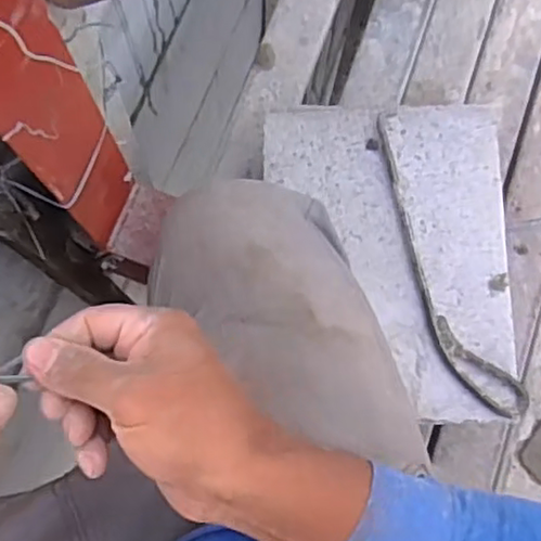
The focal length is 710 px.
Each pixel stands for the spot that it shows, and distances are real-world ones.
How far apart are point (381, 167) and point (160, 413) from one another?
0.539 metres

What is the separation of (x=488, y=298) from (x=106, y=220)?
0.481m

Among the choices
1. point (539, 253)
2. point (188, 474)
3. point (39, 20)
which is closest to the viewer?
point (188, 474)

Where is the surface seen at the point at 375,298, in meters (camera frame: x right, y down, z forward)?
(0.114, 0.030, 0.767)

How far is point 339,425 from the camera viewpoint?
1.702 ft

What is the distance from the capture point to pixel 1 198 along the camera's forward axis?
78.3cm

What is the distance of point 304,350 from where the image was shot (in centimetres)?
53.9

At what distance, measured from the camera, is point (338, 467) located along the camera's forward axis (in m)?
0.340

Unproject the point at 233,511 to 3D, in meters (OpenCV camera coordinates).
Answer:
(-0.018, 0.114, 0.335)

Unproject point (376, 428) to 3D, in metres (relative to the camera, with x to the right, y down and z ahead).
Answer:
(0.078, 0.116, 0.523)

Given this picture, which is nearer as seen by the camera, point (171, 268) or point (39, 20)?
point (39, 20)

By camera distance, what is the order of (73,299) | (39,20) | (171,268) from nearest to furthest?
1. (39,20)
2. (171,268)
3. (73,299)

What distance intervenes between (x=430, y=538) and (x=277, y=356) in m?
0.219

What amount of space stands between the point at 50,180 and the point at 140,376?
0.404m

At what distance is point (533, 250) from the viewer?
2.921ft

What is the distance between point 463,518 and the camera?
0.350 metres

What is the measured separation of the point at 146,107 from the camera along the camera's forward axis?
1.187 meters

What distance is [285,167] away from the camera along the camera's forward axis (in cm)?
80.2

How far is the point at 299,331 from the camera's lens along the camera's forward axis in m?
0.547

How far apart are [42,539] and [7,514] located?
3.5 centimetres

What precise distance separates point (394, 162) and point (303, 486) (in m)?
0.527

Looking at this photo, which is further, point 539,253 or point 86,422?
point 539,253
